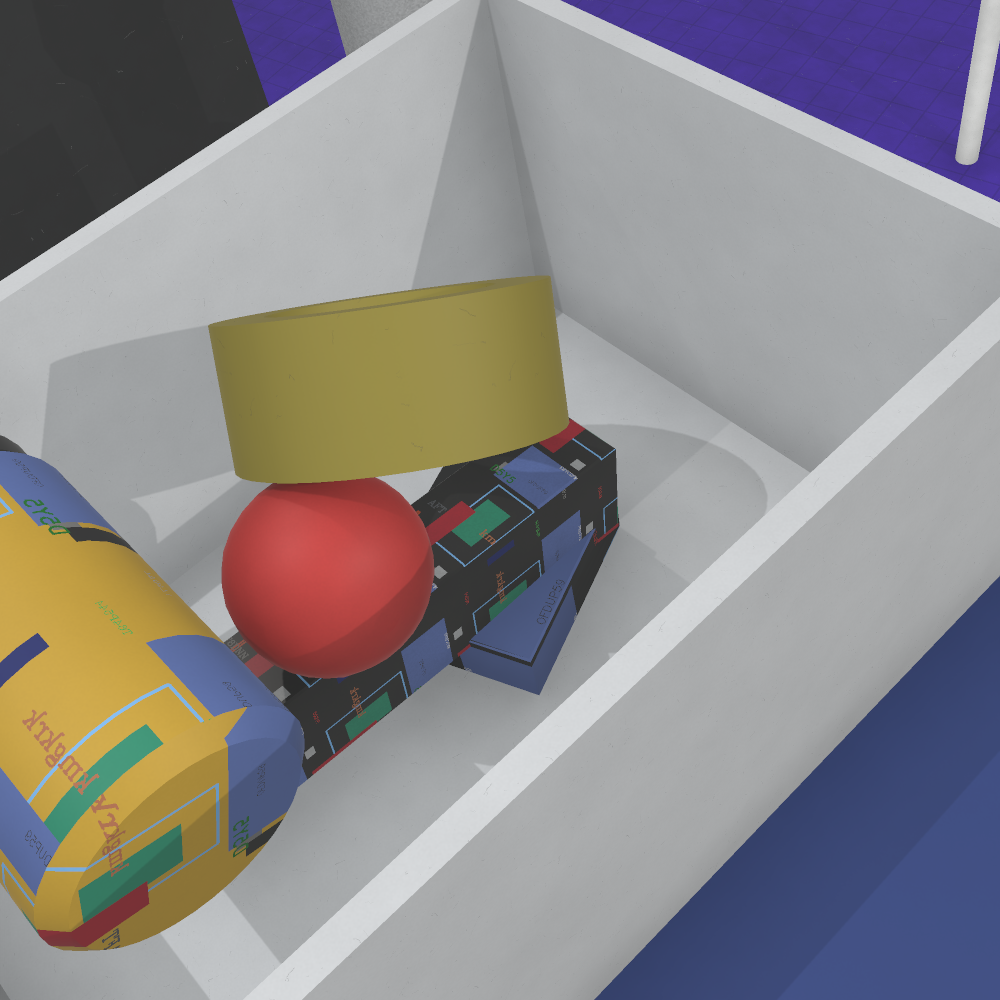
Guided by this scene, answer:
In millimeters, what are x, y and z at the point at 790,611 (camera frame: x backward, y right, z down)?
(-345, 79, 30)

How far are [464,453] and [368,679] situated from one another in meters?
0.109

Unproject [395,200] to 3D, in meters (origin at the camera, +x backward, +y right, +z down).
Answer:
(-0.515, -0.043, -0.122)

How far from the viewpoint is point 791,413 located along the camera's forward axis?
0.513m

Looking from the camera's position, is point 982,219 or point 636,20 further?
point 636,20

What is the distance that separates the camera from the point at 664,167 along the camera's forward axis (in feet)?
1.550

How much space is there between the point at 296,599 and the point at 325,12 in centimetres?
190.7

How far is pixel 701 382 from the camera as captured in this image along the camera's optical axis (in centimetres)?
55.2

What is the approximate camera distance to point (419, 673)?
0.462 meters

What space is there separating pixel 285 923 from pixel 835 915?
0.625 feet

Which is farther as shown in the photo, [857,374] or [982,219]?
[857,374]

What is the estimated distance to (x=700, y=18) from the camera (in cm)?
190.7

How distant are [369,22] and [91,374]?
0.243 meters

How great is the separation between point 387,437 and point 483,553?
9.6cm

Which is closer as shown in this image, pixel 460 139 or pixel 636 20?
pixel 460 139

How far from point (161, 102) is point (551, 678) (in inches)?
20.49

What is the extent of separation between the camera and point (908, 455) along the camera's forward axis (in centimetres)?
34.3

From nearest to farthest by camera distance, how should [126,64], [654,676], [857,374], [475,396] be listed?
[654,676] < [475,396] < [857,374] < [126,64]

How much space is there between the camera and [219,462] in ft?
1.729

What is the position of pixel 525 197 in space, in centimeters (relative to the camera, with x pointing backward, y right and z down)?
(-56.5, 1.1, -13.5)

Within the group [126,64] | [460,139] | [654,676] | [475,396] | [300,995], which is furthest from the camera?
[126,64]

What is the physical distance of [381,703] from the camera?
1.492ft

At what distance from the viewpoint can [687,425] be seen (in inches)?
21.89
